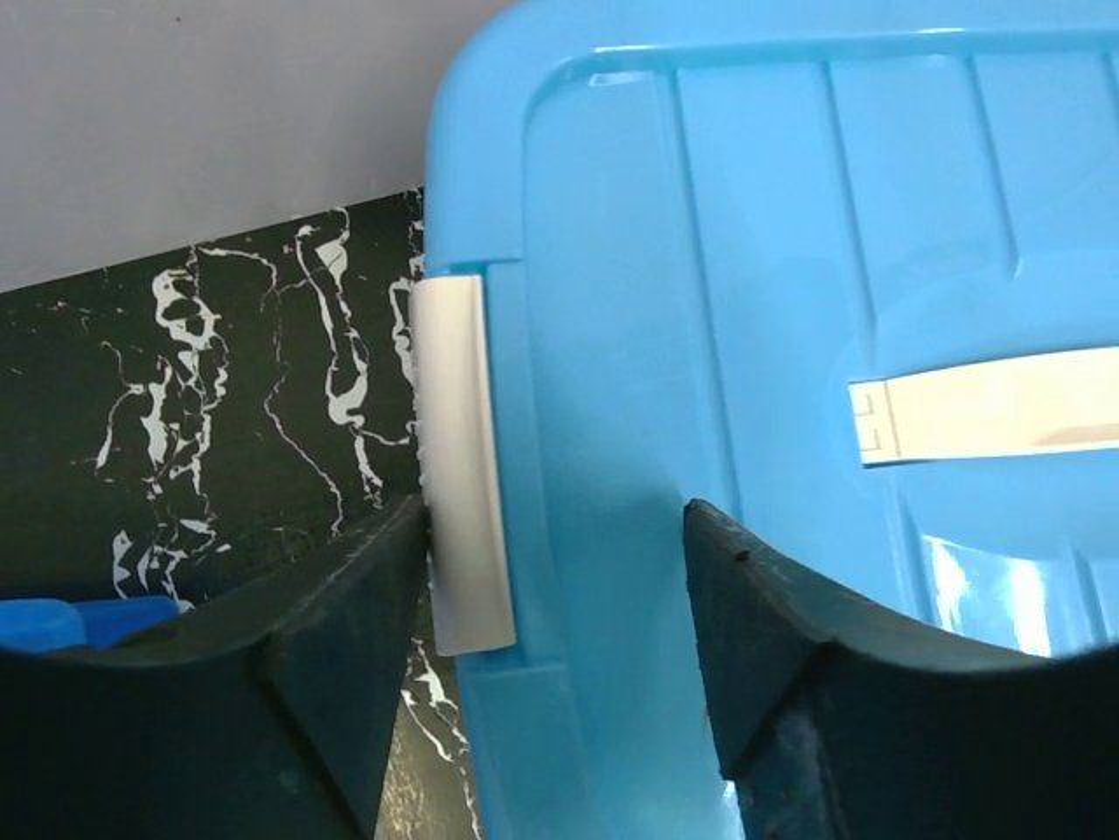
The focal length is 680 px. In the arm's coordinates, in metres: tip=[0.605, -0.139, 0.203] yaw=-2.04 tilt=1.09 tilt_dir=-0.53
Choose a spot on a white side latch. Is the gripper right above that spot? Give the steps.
White side latch: pixel (472, 604)
Where the gripper would land: (553, 514)
Gap right in the image: about -0.017 m
Gap up in the image: about -0.019 m
Image right, in the arm's axes = (cos(yaw), sin(yaw)) = (cos(-2.04), sin(-2.04)) = (-0.452, -0.892)
Image up, in the arm's axes = (-sin(yaw), cos(yaw)) = (0.892, -0.452)
Move = gap right * image right + gap up * image up = -0.017 * (-0.452, -0.892) + (-0.019) * (0.892, -0.452) = (-0.009, 0.024) m
Goal = tip + move = (0.605, -0.139) + (-0.009, 0.024) = (0.596, -0.115) m
Distance to move = sqrt((-0.009)^2 + 0.024^2) = 0.026 m
Lined up (within 0.02 m)? 0.026 >= 0.02, so no
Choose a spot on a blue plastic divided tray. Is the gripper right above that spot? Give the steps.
Blue plastic divided tray: pixel (724, 210)
Where the gripper would land: (553, 514)
Gap right in the image: about 0.040 m
Gap up in the image: about 0.074 m
Image right, in the arm's axes = (cos(yaw), sin(yaw)) = (cos(-2.04), sin(-2.04)) = (-0.452, -0.892)
Image up, in the arm's axes = (-sin(yaw), cos(yaw)) = (0.892, -0.452)
Move = gap right * image right + gap up * image up = 0.040 * (-0.452, -0.892) + 0.074 * (0.892, -0.452) = (0.048, -0.069) m
Goal = tip + move = (0.605, -0.139) + (0.048, -0.069) = (0.653, -0.208) m
Distance to move = sqrt(0.048^2 + (-0.069)^2) = 0.084 m
Lined up (within 0.02 m)? 0.084 >= 0.02, so no
